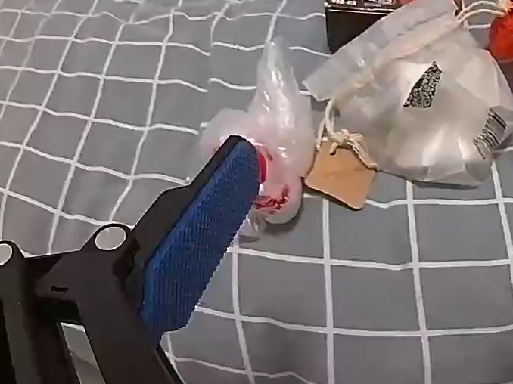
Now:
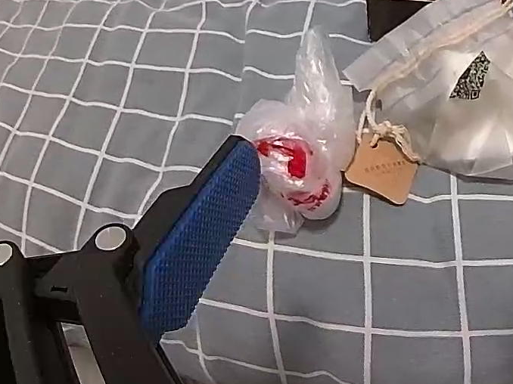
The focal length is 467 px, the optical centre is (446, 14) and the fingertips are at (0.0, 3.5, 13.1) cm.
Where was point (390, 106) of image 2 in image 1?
[348, 114]
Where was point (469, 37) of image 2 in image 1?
[423, 48]
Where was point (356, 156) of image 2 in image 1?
[315, 162]
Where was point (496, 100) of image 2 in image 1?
[449, 108]
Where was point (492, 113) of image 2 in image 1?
[444, 120]
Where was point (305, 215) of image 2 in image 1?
[267, 219]
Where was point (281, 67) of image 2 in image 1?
[244, 78]
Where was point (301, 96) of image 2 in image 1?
[262, 105]
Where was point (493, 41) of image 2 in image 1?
[447, 51]
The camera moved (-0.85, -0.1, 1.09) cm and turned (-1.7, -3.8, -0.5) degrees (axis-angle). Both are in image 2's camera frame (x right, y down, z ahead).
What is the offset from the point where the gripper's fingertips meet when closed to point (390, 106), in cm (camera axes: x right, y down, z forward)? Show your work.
Match in image 1: (348, 114)
Lens distortion: too large to triangulate
Depth by eye ≈ 25.8 cm
Right of the camera ≈ -3.2 cm
Down from the camera ≈ 5.2 cm
From the fingertips = (right, down, depth) - fingertips = (-3.2, 5.2, 25.8) - (0.0, 3.5, 13.1) = (-3.2, 1.7, 12.7) cm
Between the fingers? no
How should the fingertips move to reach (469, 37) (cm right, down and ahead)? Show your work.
Match in image 1: (423, 48)
Lens distortion: small
Corrected for the turn = (423, 48) rotated by (1.7, 3.8, 0.5) degrees = (454, 34)
Parallax in x = 454 - 469 = -15 px
Pixels from centre = 454 - 446 = 8 px
Depth = (focal length · move right - pixels from centre · move ahead) / parallax = (467 · (-0.85) - 8 · 1.09) / (-15) = (-396.95 - 8.72) / (-15) = -405.67 / (-15) = 27.0 cm
Right of the camera = (x - centre x) · depth / focal length = (469 - 446) · 27.0 / 467 = 1.3 cm
Down from the camera = (y - centre y) · depth / focal length = (37 - 14) · 27.0 / 467 = 1.3 cm
From the fingertips = (right, down, depth) - fingertips = (1.3, 1.3, 27.0) - (0.0, 3.5, 13.1) = (1.3, -2.2, 13.9) cm
Between the fingers? no
